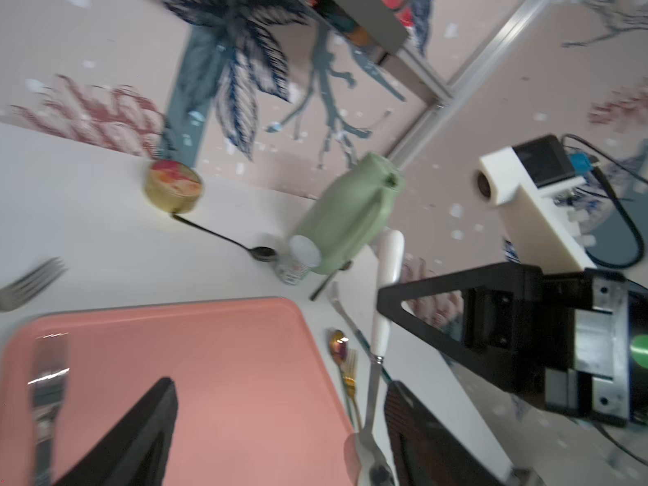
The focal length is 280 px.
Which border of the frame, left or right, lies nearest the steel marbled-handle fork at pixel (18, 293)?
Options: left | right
left

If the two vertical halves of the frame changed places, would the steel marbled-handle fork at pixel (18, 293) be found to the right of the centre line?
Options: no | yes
yes

